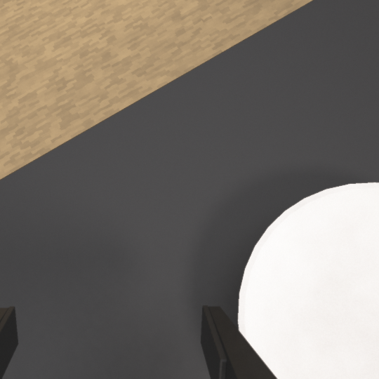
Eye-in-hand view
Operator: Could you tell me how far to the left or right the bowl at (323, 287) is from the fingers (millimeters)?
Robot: 117 mm to the right.
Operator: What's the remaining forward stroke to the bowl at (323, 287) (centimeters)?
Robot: About 5.2 cm.
